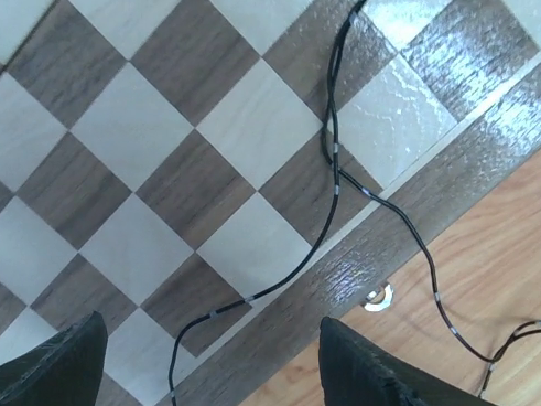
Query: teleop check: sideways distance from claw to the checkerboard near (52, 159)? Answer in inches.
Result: left by 2.2 in
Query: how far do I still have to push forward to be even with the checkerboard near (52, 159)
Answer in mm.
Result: approx. 52 mm
